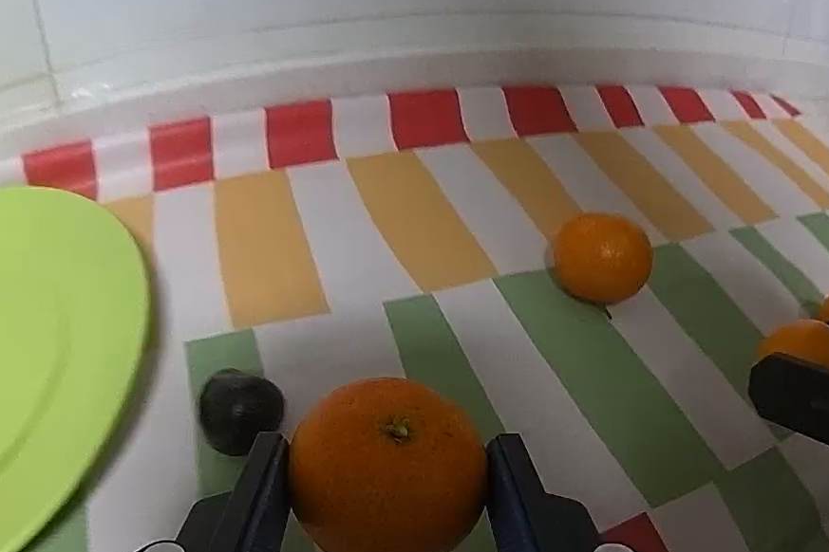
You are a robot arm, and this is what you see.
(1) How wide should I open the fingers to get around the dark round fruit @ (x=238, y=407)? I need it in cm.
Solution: 2.6 cm
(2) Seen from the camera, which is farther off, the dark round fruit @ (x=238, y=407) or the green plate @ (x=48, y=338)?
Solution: The green plate
